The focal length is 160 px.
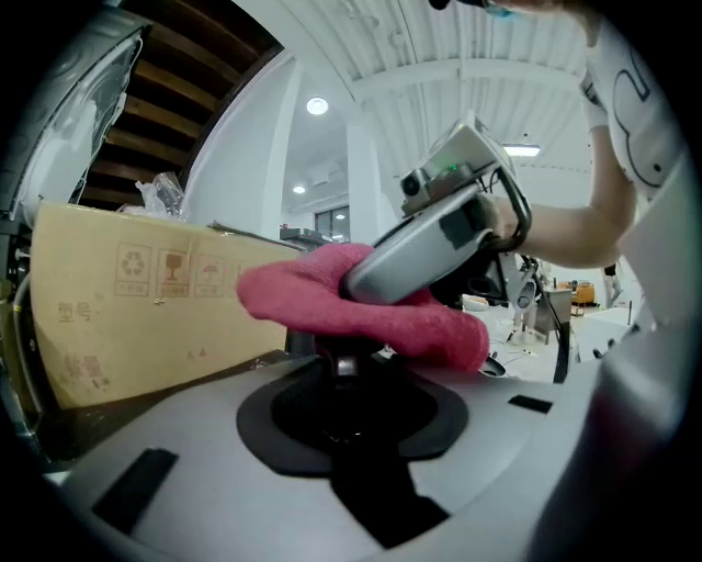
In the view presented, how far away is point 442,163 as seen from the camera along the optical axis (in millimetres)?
107

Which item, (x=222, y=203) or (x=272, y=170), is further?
(x=222, y=203)

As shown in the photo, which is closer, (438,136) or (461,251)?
(461,251)

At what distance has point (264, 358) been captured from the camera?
0.327 metres

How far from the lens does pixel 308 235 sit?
0.943m

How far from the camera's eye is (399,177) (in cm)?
280.5

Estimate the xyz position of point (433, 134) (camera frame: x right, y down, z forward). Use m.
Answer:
(1.175, -1.940, 1.702)

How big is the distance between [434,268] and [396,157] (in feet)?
9.819

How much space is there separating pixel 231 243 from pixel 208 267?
0.059 meters

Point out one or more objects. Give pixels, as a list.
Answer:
- dark soap dispenser (347,362)

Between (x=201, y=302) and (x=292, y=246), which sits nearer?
(x=201, y=302)

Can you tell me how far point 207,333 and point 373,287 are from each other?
0.313m

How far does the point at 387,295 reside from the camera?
0.259 feet

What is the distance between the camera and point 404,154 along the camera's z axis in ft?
7.172

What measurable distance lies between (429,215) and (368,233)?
1.274 m

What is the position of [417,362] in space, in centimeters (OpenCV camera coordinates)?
(4.0, 5.1, 8.6)

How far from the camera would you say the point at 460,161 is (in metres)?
0.093

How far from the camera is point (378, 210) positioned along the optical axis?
1309mm
